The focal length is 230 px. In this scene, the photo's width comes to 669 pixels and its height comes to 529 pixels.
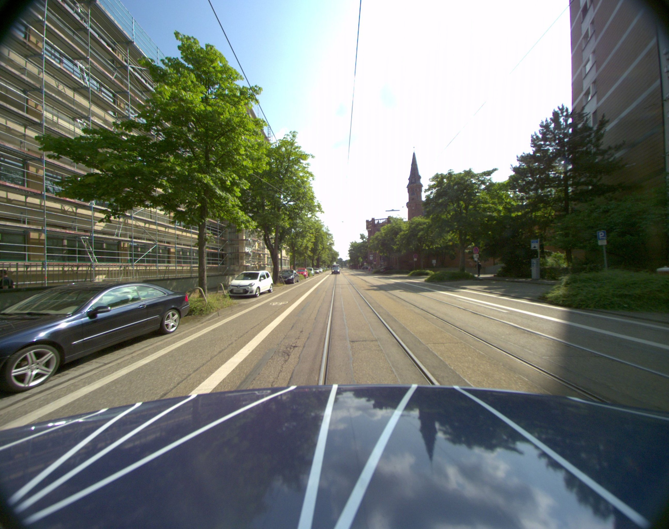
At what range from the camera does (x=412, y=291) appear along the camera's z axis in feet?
45.7

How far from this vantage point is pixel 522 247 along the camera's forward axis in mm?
20066

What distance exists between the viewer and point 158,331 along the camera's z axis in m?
5.70

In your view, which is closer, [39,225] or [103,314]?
[103,314]

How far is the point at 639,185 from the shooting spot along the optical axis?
1588cm

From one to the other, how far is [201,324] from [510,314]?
976 cm

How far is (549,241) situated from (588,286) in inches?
264

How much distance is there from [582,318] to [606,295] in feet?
6.13

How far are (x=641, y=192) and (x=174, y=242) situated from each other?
3964 cm

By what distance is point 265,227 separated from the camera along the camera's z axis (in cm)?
1932

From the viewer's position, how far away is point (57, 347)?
3696 mm

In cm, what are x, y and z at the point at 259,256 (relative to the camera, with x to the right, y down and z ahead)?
(-1476, -198, 4536)

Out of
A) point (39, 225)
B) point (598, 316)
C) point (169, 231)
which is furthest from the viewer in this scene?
point (169, 231)

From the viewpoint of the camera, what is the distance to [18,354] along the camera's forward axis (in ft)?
10.5

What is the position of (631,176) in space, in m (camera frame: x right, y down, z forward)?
(20.76, -6.34, 16.48)

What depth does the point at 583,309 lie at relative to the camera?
797 centimetres

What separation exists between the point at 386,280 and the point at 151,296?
1967cm

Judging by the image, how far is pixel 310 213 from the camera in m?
23.7

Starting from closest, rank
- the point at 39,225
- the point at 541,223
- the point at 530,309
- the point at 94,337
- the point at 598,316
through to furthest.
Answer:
the point at 94,337
the point at 598,316
the point at 530,309
the point at 39,225
the point at 541,223

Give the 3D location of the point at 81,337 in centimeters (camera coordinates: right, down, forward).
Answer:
(-430, 119, 397)

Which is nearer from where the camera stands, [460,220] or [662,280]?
[662,280]

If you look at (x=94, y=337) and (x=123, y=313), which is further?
(x=123, y=313)

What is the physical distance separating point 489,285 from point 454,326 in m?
12.0
